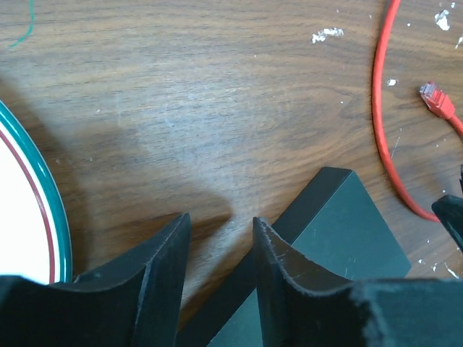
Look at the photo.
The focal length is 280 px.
### Sideways adjustment for the plate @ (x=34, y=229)? Write numbers in words.
Three inches to the left

### Relative to where the hand is now, is the red plug left or right?
Right

